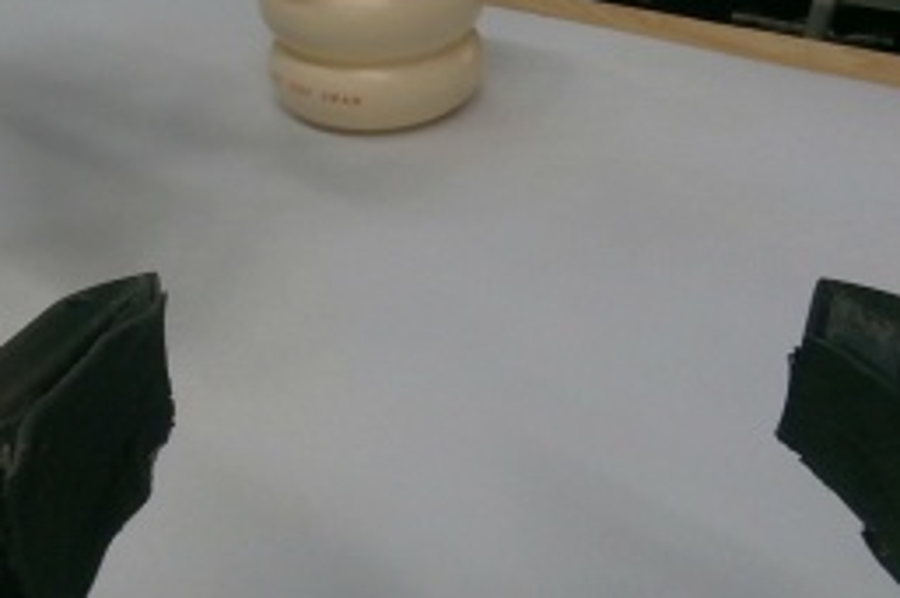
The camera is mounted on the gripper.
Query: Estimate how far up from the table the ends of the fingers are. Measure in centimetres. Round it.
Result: 9 centimeters
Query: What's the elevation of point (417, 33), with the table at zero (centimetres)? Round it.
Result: 5 centimeters
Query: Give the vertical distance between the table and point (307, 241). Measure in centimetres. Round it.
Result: 0 centimeters
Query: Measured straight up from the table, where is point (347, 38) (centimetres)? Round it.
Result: 5 centimeters
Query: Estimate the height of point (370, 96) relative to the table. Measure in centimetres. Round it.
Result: 2 centimeters
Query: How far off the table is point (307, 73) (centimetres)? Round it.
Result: 3 centimeters
